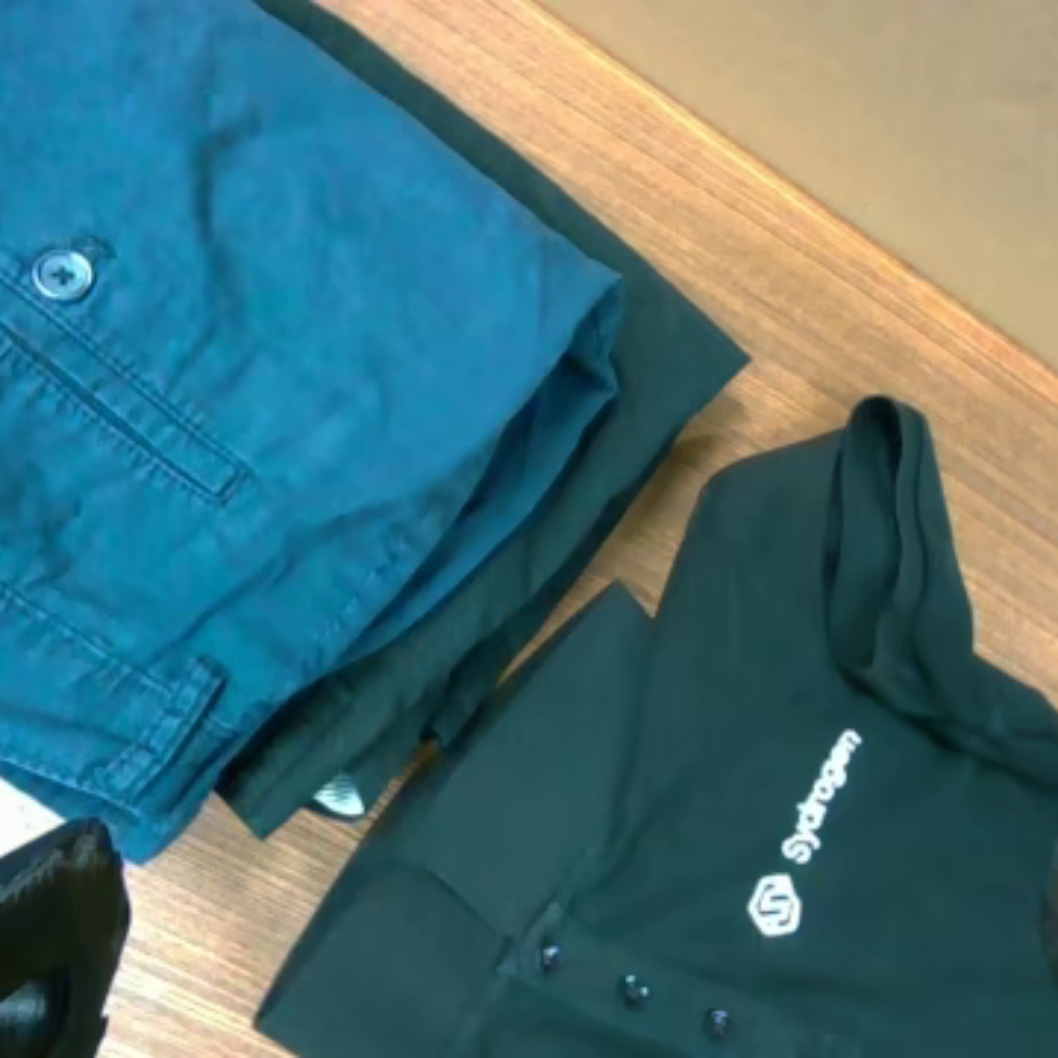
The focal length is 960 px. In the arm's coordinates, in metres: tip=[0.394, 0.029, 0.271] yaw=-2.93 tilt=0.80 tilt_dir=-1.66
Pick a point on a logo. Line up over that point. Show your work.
Logo: pixel (777, 897)
Going straight down, the gripper lands at: (365, 833)
Offset right in the image ≈ 0.167 m
Offset up in the image ≈ -0.025 m
Image right, in the arm's axes = (cos(yaw), sin(yaw)) = (cos(-2.93), sin(-2.93)) = (-0.978, -0.210)
Image up, in the arm's axes = (-sin(yaw), cos(yaw)) = (0.210, -0.978)
Move = offset right × image right + offset up × image up = 0.167 × (-0.978, -0.210) + (-0.025) × (0.210, -0.978) = (-0.169, -0.011) m
New position = tip + move = (0.394, 0.029) + (-0.169, -0.011) = (0.225, 0.018) m
Distance to move = √((-0.169)² + (-0.011)²) = 0.169 m
Lined up already (within 0.02 m)? 0.169 ≥ 0.02, so no
